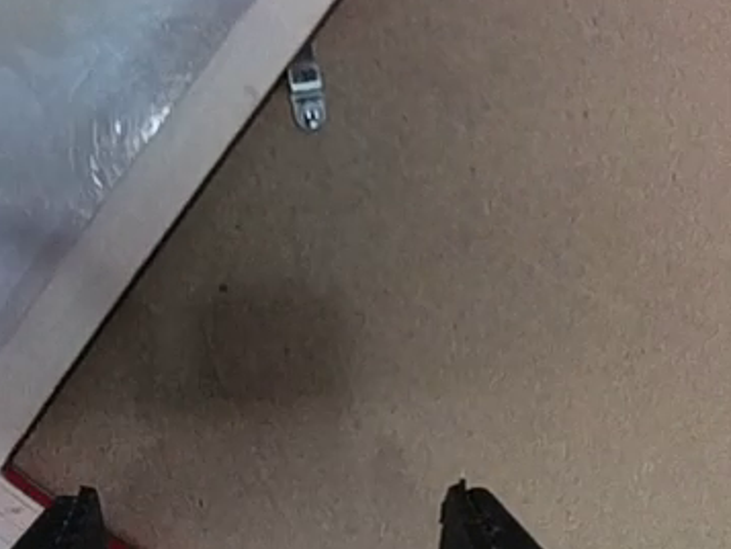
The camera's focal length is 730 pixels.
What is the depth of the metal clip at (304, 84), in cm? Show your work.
Physical size ≈ 1.9 cm
Opposite edges: (302, 54), (309, 130)
Size in the image = sqrt((309 - 302)^2 + (130 - 54)^2) = 76 px
Depth = focal length * physical size / size in the image = 730 * 1.9 / 76 = 18.2 cm
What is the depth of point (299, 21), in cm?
17.5
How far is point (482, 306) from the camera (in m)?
0.176
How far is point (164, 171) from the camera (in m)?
0.169
